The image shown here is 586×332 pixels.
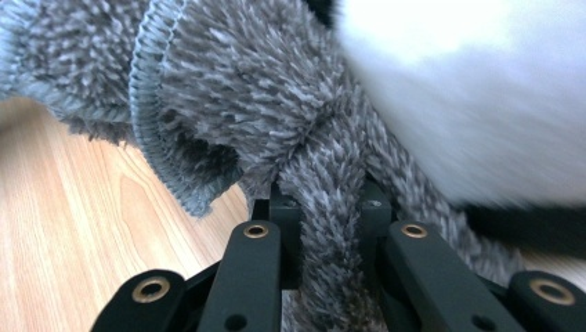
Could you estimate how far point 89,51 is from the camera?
0.260 feet

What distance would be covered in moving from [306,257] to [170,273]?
33 mm

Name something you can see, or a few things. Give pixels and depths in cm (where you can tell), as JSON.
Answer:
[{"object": "white plush", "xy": [471, 83]}, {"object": "cloth", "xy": [242, 90], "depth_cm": 7.8}]

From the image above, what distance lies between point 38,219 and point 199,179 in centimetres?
20.7

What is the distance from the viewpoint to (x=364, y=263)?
0.08 m

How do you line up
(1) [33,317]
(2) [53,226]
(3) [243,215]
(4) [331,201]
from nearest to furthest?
1. (4) [331,201]
2. (3) [243,215]
3. (1) [33,317]
4. (2) [53,226]

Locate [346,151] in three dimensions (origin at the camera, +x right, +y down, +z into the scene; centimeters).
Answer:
(1.4, -0.4, 7.8)

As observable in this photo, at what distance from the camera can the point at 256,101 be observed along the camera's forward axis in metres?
0.08

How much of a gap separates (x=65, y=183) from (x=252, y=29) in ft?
0.77

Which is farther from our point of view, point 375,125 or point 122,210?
point 122,210

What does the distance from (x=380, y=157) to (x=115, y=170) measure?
0.21m

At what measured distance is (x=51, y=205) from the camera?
230 millimetres

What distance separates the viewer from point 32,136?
0.905 ft

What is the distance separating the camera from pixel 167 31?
76 millimetres

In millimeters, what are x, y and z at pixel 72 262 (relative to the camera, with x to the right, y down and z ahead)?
(-148, 65, 201)

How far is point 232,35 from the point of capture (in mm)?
76

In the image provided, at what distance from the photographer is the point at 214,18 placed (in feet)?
0.25

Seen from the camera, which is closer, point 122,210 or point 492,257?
point 492,257
